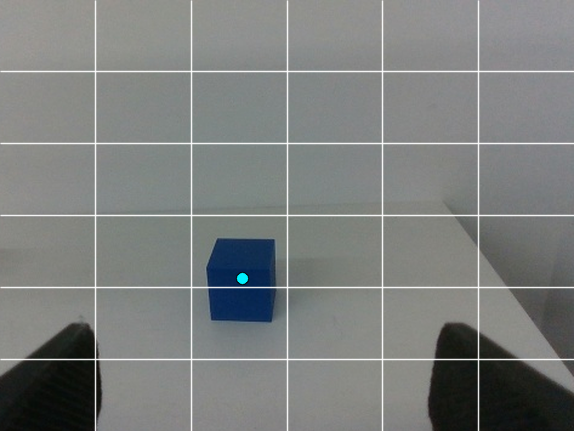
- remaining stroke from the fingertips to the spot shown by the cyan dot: 0.283 m
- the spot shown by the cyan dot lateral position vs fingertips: 0.004 m left
